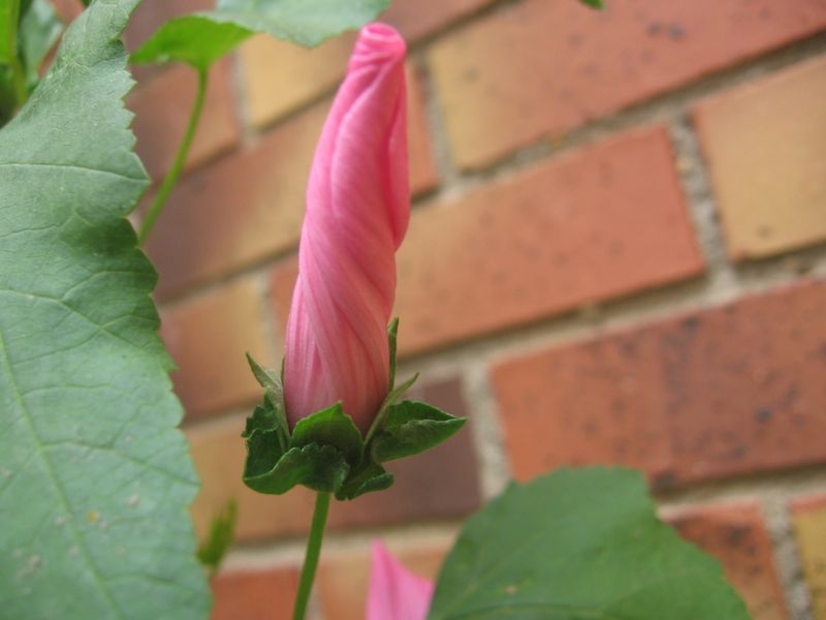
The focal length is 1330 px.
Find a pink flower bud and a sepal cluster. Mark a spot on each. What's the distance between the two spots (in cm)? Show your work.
Pink flower bud: pixel (352, 241), depth ≈ 16.2 cm
Sepal cluster: pixel (337, 440), depth ≈ 17.2 cm
Difference in the image plane ≈ 2.5 cm
Depth difference = 17.2 - 16.2 = 1.0 cm
Straight-line distance = √(difference in the image plane² + depth difference²) = √(2.5² + 1.0²) = 2.7 cm
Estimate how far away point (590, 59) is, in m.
0.307
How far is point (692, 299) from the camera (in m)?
0.288
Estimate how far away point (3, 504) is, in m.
0.150
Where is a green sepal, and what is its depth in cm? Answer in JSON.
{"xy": [293, 467], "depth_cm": 17.1}
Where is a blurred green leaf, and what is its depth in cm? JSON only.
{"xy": [191, 41], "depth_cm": 22.9}
